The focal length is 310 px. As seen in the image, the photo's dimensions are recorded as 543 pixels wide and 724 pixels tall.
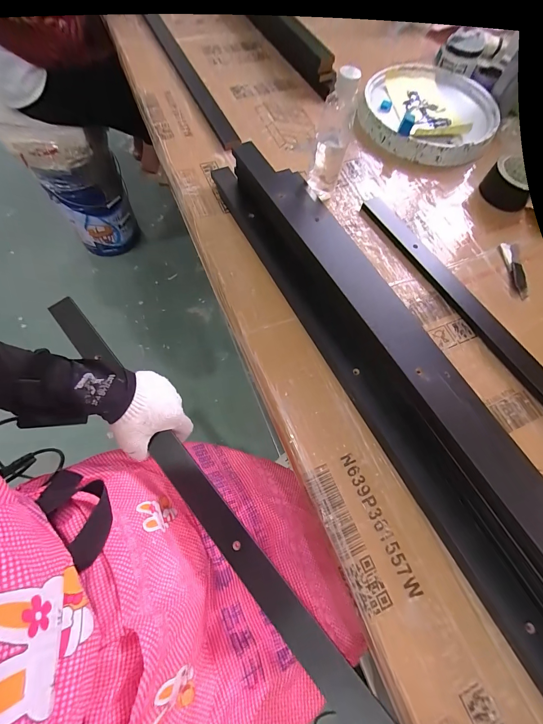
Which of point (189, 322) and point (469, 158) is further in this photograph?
point (189, 322)

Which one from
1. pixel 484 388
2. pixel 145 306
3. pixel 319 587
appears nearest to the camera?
pixel 319 587

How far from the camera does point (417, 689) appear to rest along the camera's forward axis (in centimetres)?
30.6

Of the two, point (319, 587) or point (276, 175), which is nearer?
point (319, 587)

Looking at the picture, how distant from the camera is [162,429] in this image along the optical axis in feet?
1.271

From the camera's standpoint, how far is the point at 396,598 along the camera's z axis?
0.335 metres

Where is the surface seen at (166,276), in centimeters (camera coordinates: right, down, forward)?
(-41.9, -34.1, 121.7)

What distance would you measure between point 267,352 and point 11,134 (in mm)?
927

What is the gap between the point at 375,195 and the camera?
555mm

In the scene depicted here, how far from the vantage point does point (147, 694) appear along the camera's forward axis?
25.4 cm

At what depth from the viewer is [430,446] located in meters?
0.377

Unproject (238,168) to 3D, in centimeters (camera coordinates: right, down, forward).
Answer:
(-5.0, -29.2, 46.2)

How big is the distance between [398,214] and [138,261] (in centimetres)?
100.6

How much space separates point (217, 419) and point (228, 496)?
0.674 meters

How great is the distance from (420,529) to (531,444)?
7.96 inches

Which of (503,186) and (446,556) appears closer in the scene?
(446,556)

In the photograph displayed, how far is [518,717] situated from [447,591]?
0.115m

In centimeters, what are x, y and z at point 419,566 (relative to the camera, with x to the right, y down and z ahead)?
(16.8, 23.3, 34.8)

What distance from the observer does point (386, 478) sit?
384 millimetres

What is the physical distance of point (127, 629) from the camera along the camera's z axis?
0.268 m

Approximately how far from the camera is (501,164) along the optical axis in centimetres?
54.9

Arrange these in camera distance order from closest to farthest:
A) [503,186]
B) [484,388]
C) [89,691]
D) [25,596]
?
[25,596], [89,691], [484,388], [503,186]

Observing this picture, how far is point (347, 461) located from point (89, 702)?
12.38 inches
